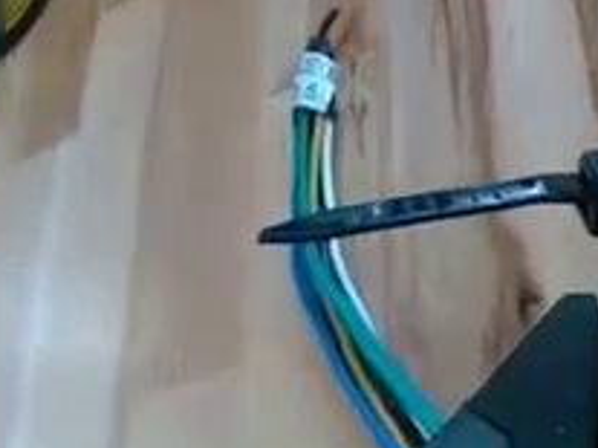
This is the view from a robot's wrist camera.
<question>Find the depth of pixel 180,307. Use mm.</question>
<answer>284</answer>
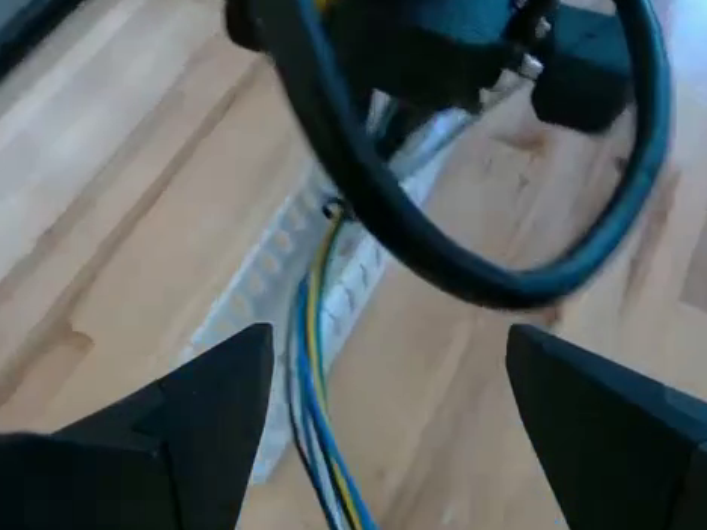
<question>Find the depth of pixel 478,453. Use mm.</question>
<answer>225</answer>
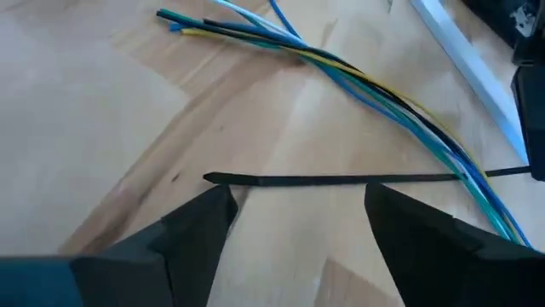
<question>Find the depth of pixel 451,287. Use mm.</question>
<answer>62</answer>
